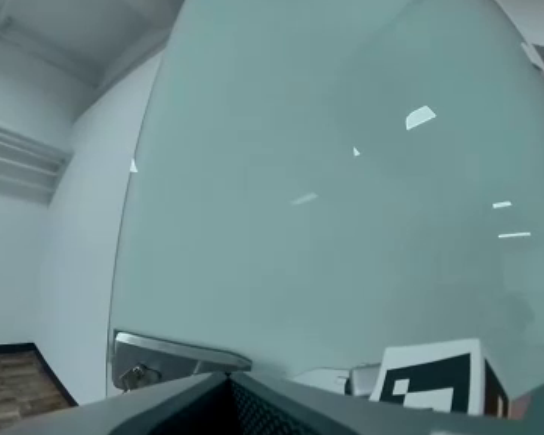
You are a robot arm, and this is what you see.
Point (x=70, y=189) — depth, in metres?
The depth is 1.422 metres.

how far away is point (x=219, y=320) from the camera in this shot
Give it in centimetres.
About 23.1 centimetres from the camera.

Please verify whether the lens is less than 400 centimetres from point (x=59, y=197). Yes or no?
Yes.

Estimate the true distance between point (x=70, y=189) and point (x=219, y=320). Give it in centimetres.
Around 200.8 centimetres, point to point.

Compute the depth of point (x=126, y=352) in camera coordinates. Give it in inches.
Roughly 7.3 inches.

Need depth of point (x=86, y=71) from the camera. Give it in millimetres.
I'd estimate 1860 millimetres.

